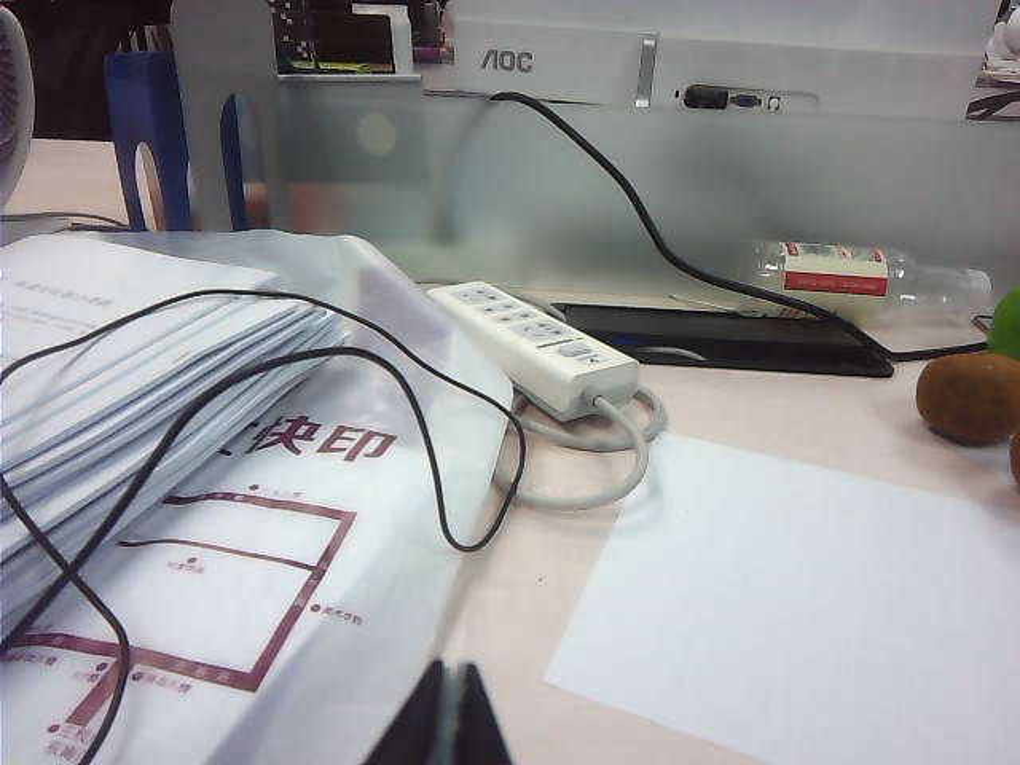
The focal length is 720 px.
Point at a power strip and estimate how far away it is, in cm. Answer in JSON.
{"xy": [561, 367], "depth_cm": 44.3}
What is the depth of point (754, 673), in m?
0.297
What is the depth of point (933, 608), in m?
0.333
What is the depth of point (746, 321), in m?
0.603
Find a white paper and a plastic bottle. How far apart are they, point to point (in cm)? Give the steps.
White paper: at (788, 612), depth ≈ 32.7 cm
Plastic bottle: at (863, 282), depth ≈ 59.2 cm
Difference in the image plane ≈ 24.3 cm
Depth difference = 59.2 − 32.7 = 26.5 cm
Distance = √(difference in the image plane² + depth difference²) = √(24.3² + 26.5²) = 36.0 cm
